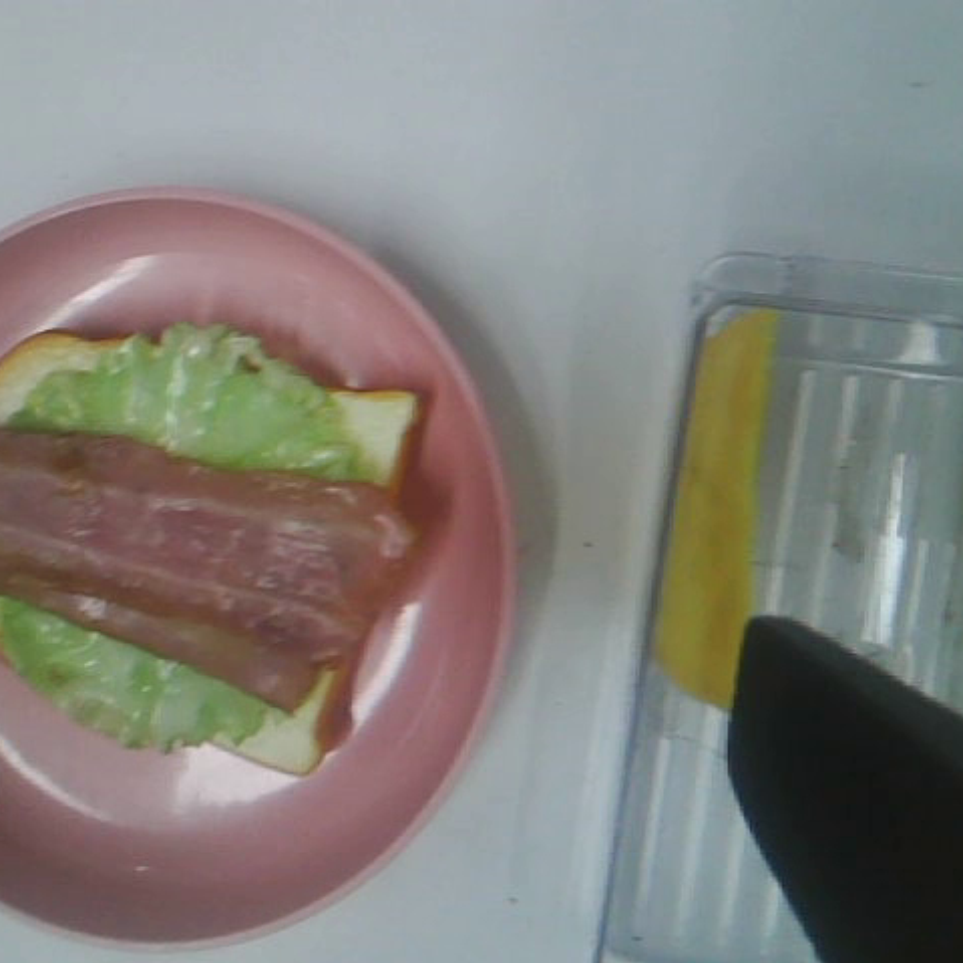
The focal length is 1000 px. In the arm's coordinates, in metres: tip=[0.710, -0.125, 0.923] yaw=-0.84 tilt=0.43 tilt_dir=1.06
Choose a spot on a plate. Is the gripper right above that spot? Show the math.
Plate: pixel (202, 845)
Going straight down, the gripper lands at: (414, 577)
Offset right in the picture ≈ -0.062 m
Offset up in the picture ≈ -0.079 m
Picture right, in the arm's axes = (cos(yaw), sin(yaw)) = (cos(-0.84), sin(-0.84)) = (0.667, -0.745)
Picture up, in the arm's axes = (-sin(yaw), cos(yaw)) = (0.745, 0.667)
Move = offset right · picture right + offset up · picture up = -0.062 · (0.667, -0.745) + (-0.079) · (0.745, 0.667) = (-0.100, -0.007) m
Target = tip + move = (0.710, -0.125) + (-0.100, -0.007) = (0.610, -0.132) m
Distance to move = √((-0.100)² + (-0.007)²) = 0.100 m
Lined up (within 0.02 m)? 0.100 ≥ 0.02, so no
